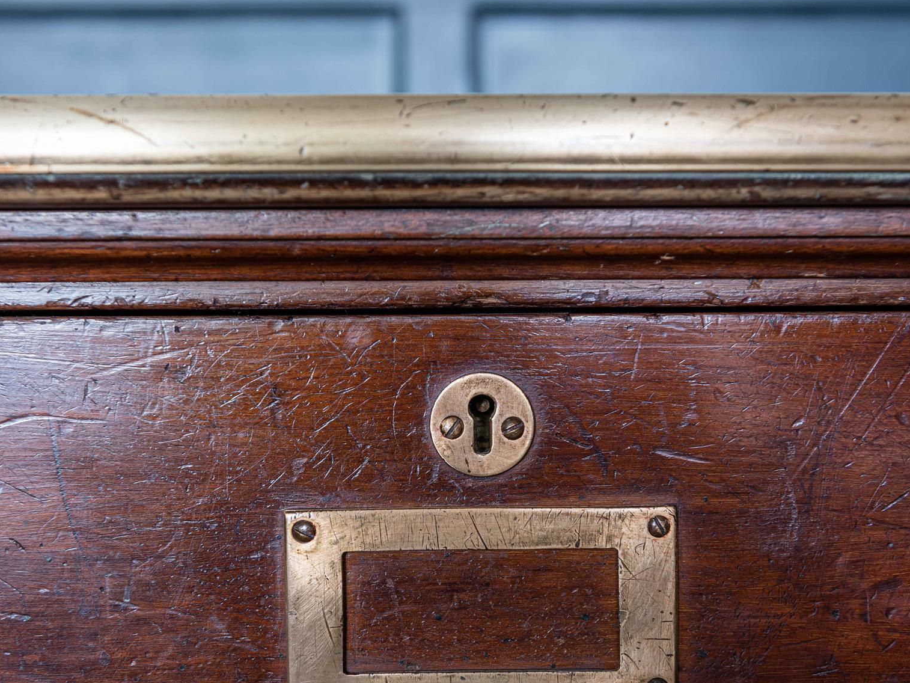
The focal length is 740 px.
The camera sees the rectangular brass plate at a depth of 16.2 cm.
